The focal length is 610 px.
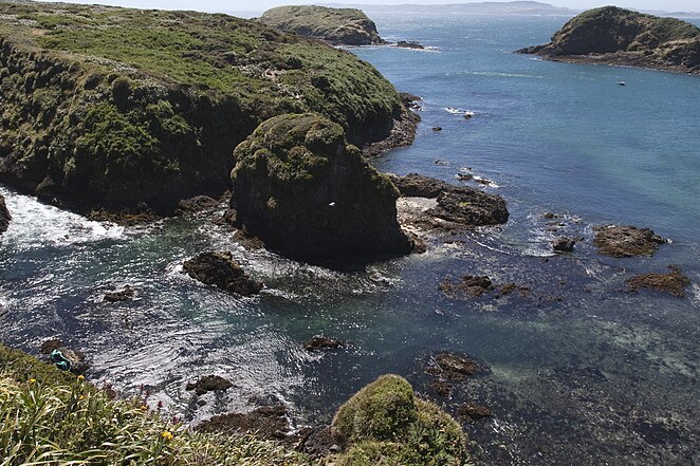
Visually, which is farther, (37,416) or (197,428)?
(197,428)

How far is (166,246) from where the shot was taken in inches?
1564

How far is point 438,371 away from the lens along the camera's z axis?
2923cm

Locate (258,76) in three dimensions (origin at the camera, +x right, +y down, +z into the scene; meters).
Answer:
(-10.58, -18.11, 68.79)

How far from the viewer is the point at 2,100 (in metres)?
57.0

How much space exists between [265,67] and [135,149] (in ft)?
97.3

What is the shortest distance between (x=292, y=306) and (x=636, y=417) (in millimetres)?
16406

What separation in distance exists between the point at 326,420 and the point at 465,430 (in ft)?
18.1

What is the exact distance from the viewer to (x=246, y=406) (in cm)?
2586

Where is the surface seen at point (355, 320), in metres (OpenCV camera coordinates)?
(0.20, 4.52, 32.85)

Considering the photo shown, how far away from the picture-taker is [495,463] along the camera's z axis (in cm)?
2426

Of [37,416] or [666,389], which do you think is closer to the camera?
[37,416]

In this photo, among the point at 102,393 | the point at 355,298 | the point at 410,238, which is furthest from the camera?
the point at 410,238

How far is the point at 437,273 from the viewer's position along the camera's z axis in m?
38.5

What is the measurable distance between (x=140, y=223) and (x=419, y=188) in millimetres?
22819

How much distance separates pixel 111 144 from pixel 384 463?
36568 millimetres

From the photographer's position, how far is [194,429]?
956 inches

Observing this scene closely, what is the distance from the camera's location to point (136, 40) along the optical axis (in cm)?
7189

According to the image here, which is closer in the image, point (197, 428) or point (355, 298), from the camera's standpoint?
point (197, 428)

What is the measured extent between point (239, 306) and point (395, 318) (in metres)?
8.36

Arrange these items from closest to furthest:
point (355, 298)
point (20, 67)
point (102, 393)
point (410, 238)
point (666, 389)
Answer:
point (102, 393)
point (666, 389)
point (355, 298)
point (410, 238)
point (20, 67)

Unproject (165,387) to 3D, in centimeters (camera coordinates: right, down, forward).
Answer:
(-801, 664, 2639)

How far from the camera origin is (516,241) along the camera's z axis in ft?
143
